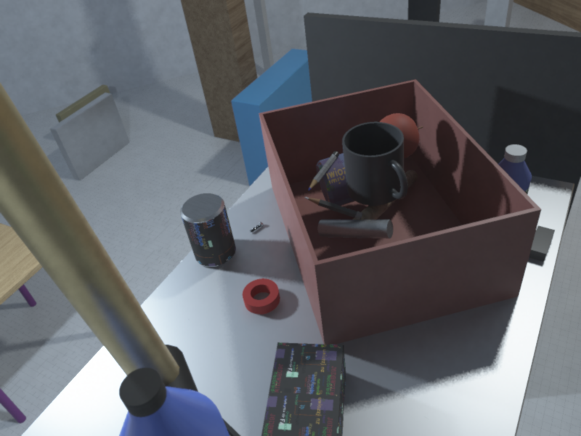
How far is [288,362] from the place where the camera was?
0.65m

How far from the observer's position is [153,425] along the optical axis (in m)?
0.37

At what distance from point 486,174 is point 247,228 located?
42.6cm

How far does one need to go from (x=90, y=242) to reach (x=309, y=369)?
14.17 inches

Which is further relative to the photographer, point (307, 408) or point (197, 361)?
point (197, 361)

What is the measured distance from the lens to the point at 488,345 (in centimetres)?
70.8

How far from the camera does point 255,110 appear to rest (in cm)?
222.5

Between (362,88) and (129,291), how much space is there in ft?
2.78

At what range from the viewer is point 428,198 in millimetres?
954

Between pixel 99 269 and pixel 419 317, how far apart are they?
50.0 cm

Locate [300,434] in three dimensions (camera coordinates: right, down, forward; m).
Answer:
(0.011, 0.244, 0.577)

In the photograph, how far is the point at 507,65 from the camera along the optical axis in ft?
3.14

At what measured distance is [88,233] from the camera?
36.9cm

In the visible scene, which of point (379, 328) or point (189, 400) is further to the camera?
point (379, 328)

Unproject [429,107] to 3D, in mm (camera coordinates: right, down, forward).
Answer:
(247, -195, 910)

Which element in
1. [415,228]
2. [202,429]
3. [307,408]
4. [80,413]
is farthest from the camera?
[415,228]

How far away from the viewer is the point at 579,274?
1911 millimetres
